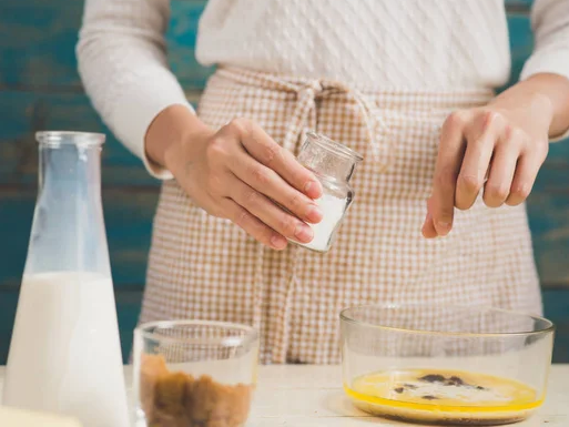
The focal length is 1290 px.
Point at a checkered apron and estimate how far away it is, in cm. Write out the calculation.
Pixel: (364, 237)
Opposite edges: (154, 241), (524, 207)
Span in the image = √((524 - 154)² + (241 - 207)²) = 372 px
Actual span ≈ 34.0 cm
Depth = focal length · actual span / span in the image = 1290 · 34.0 / 372 = 117.9 cm
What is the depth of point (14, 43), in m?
1.51
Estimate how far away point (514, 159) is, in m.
1.00
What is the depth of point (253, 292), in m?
1.17
